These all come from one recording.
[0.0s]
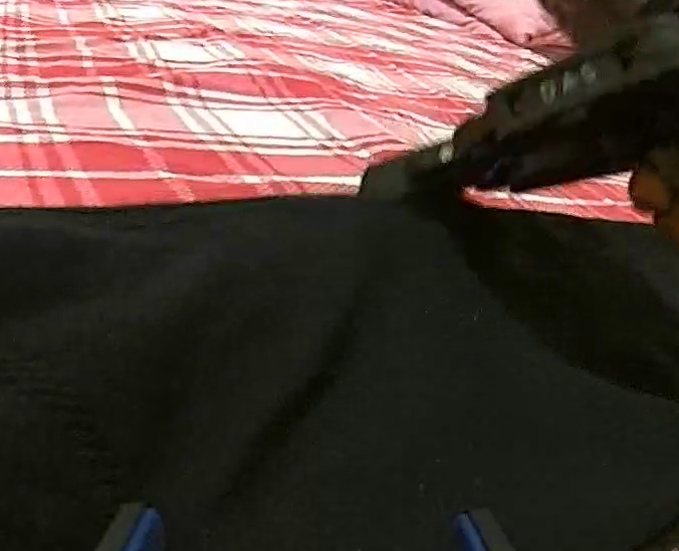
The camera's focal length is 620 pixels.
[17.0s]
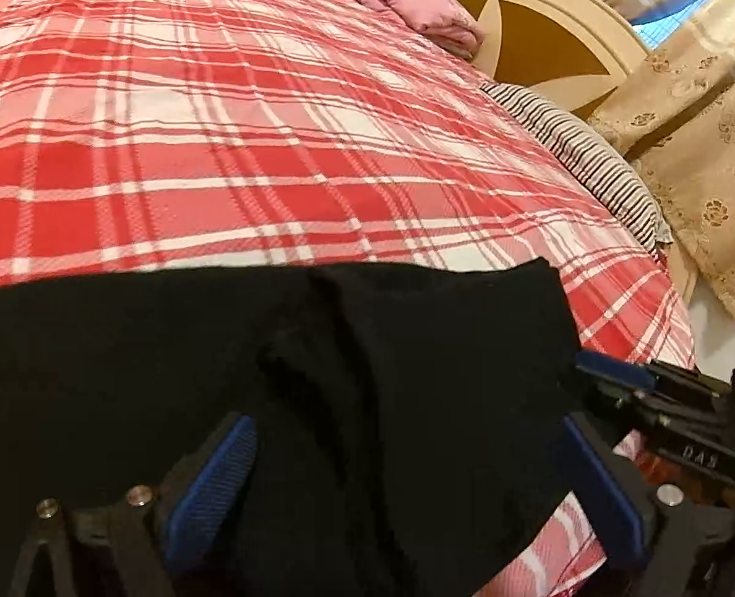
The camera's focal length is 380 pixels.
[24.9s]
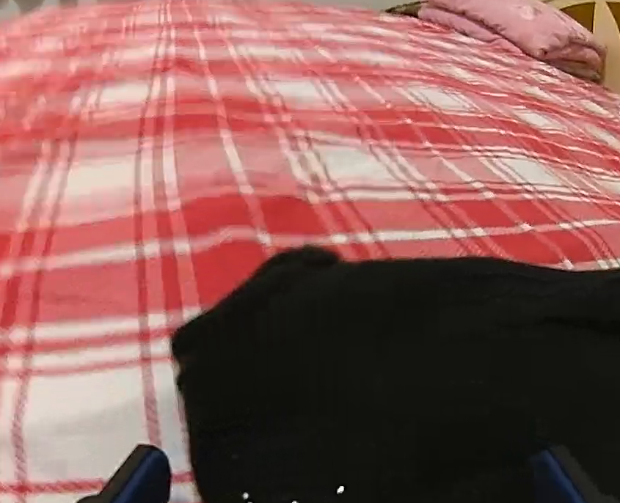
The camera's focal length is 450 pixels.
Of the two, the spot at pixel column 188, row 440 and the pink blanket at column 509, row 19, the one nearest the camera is the spot at pixel column 188, row 440.
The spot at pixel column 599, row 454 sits 4.8 in from the camera.
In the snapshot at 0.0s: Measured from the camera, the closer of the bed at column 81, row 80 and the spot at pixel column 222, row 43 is the bed at column 81, row 80.
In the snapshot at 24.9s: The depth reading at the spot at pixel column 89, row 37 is 23.7 in.
